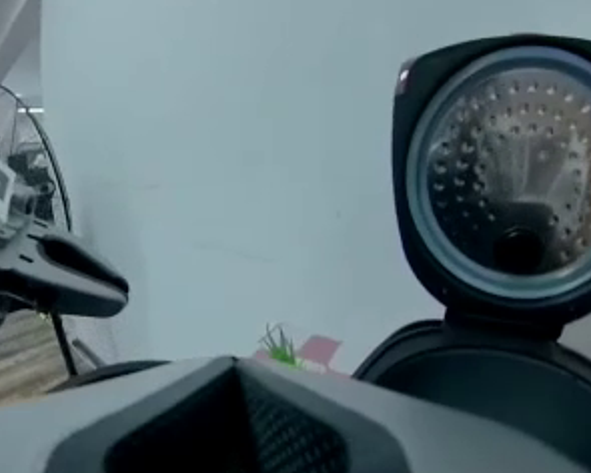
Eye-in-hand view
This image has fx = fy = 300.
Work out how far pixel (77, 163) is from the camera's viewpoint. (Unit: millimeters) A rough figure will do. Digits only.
1034
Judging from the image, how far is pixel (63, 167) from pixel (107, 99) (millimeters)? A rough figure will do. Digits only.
569
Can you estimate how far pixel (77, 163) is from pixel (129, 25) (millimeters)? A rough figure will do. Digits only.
641
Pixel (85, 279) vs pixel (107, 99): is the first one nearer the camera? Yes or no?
yes
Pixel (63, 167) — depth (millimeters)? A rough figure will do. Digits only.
1130
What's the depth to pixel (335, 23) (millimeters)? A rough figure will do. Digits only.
452
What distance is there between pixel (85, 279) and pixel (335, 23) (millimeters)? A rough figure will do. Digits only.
531
